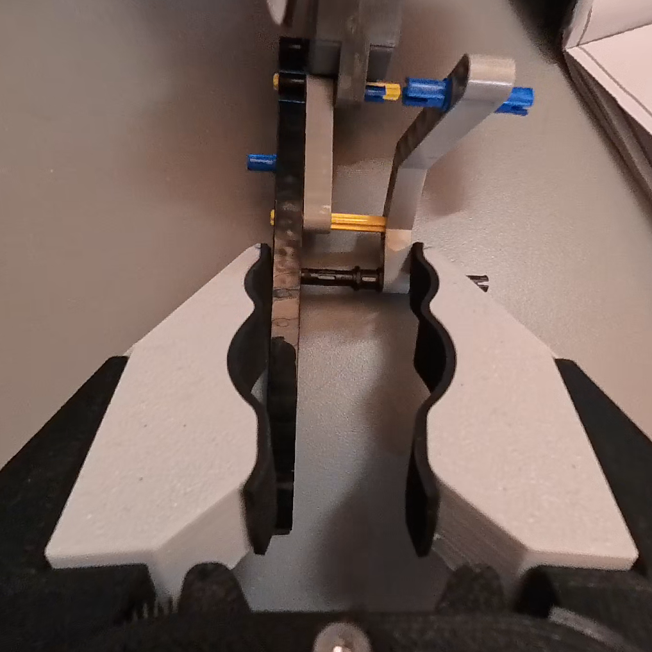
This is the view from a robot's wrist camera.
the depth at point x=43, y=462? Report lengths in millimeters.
around 76 mm
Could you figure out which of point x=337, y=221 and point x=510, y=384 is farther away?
point x=337, y=221
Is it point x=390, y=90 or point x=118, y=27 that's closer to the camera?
point x=390, y=90
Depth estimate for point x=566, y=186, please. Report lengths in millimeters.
around 167 mm
